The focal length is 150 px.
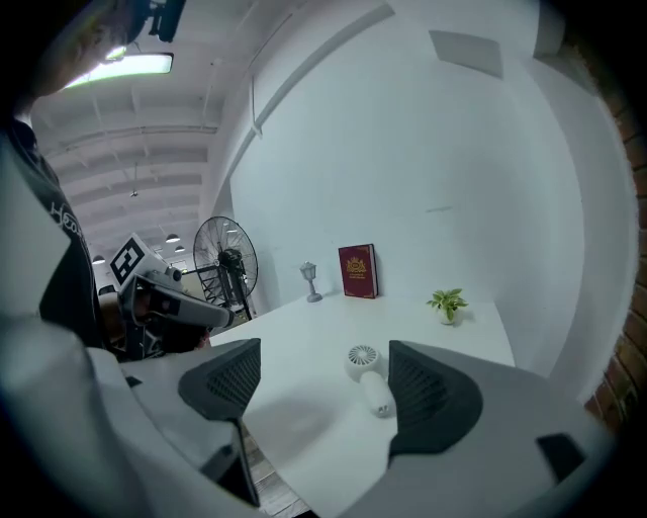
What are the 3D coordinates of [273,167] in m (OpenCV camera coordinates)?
(-0.355, -0.688, 0.971)

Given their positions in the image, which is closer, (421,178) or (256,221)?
(421,178)

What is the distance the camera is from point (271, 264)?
1259 millimetres

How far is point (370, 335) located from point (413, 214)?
410 mm

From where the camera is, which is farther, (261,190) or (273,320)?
(261,190)

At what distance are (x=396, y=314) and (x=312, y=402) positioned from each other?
1.165 feet

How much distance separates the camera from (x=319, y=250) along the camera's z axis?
81.8cm

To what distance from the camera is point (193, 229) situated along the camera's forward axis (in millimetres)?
4071

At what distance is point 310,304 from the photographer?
678 mm

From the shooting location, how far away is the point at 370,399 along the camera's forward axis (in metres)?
0.175

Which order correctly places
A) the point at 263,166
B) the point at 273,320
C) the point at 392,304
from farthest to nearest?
the point at 263,166 → the point at 273,320 → the point at 392,304

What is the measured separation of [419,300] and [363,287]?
222 millimetres

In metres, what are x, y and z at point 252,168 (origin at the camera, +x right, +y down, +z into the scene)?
(-0.652, -0.873, 1.210)

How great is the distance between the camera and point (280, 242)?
1.081 meters

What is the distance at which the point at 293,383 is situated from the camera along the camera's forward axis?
0.844 feet

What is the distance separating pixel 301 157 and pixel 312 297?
0.771 meters

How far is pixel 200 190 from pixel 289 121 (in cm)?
431.1

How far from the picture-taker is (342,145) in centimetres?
58.1

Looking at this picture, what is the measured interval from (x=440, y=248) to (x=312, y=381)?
517 mm

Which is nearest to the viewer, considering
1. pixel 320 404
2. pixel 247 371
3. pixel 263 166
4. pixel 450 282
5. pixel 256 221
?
pixel 247 371

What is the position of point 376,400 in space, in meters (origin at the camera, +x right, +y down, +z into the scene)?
(0.077, 0.197, 0.168)

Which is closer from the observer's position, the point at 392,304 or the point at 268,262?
the point at 392,304

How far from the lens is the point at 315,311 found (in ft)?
1.962
